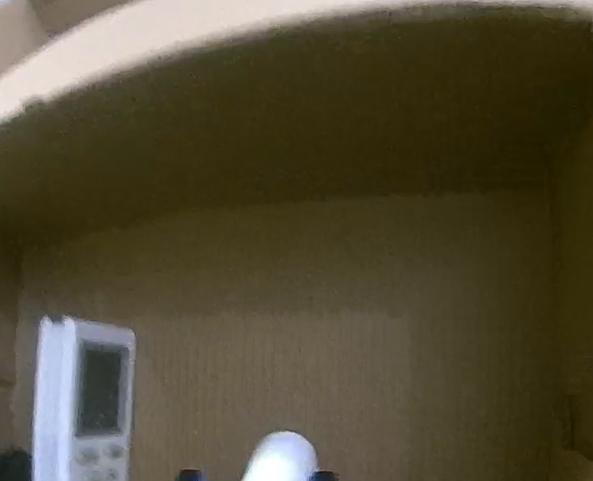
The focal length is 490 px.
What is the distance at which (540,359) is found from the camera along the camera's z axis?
0.16m

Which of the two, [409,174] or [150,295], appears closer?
[409,174]

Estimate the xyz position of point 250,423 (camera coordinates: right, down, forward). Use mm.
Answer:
(-18, 72, 183)

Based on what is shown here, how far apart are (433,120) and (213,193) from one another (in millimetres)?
95

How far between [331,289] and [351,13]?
0.371ft

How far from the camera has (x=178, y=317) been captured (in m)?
0.21

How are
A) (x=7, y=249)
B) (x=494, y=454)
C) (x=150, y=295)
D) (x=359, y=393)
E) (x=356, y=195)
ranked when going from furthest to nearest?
(x=7, y=249) > (x=150, y=295) > (x=356, y=195) > (x=359, y=393) > (x=494, y=454)

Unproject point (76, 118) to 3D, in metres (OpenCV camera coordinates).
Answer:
(-0.064, -0.040, 0.134)

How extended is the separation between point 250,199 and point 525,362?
0.409ft

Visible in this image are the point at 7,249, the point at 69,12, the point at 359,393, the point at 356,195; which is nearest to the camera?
the point at 359,393

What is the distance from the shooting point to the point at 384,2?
0.10 meters

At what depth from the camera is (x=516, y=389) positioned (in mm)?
157

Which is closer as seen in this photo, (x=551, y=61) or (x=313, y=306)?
(x=551, y=61)

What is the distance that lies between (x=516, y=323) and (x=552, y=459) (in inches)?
1.99

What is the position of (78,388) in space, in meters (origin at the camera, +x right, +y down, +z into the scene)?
(-0.086, 0.055, 0.172)

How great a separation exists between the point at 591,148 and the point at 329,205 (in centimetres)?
10.6

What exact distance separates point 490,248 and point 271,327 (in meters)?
0.09

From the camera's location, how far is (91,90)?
0.12m

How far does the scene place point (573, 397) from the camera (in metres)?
0.14

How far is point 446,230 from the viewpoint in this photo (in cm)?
18.1

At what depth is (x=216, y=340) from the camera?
19.8 cm

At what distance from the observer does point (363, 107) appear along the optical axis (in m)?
0.13

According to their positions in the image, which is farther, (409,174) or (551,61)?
(409,174)
